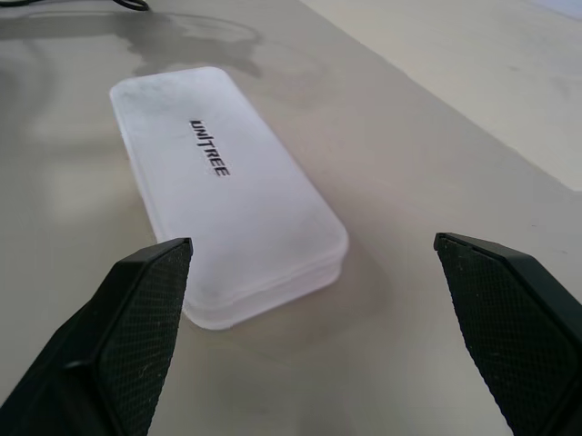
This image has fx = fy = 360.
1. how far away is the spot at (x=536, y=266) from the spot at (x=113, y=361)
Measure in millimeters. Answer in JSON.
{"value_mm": 80}
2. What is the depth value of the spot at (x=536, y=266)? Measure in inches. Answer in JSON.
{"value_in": 2.8}
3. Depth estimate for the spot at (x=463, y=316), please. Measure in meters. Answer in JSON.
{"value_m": 0.087}
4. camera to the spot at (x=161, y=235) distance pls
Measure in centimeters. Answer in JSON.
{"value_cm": 16.4}
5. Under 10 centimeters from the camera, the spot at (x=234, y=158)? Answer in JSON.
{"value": false}
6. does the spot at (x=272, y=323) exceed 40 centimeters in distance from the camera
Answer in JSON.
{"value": false}
